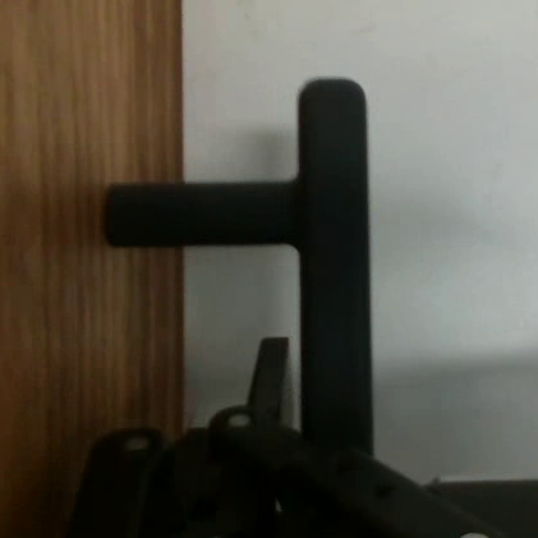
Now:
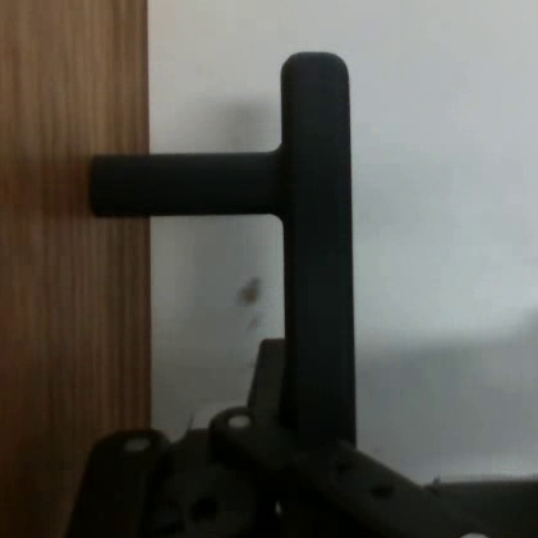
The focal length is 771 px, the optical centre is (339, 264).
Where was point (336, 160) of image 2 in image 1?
moved
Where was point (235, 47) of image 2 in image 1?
out of view
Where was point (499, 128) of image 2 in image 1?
out of view
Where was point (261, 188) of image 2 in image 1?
moved
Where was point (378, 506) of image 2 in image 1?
on the gripper
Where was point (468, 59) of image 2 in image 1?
out of view
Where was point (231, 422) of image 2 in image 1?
on the gripper
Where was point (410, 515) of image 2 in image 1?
on the gripper
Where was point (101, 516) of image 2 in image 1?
on the gripper
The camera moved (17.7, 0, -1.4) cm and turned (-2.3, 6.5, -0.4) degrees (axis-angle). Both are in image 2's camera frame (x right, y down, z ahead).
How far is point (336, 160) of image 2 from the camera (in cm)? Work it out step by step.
Match in image 1: it moved, so can't triangulate
Depth by eye ≈ 14.5 cm
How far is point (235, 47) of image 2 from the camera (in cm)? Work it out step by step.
Match in image 1: out of view, so can't triangulate
Depth by eye ≈ 22.8 cm
